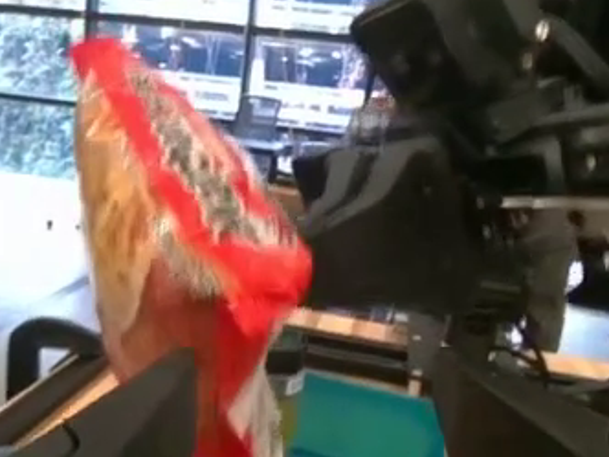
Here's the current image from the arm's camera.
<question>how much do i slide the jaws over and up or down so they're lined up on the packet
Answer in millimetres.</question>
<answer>left 29 / up 10</answer>
